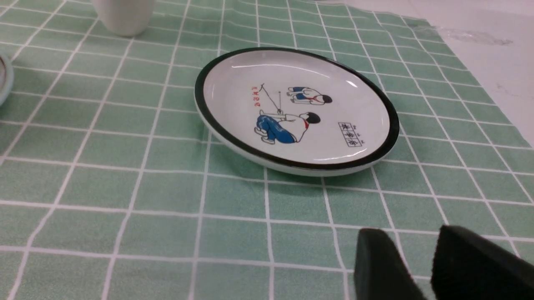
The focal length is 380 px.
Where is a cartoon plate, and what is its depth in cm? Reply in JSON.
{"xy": [291, 75], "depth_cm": 41.1}
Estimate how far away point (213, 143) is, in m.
0.324
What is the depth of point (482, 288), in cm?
8.2
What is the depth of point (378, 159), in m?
0.310
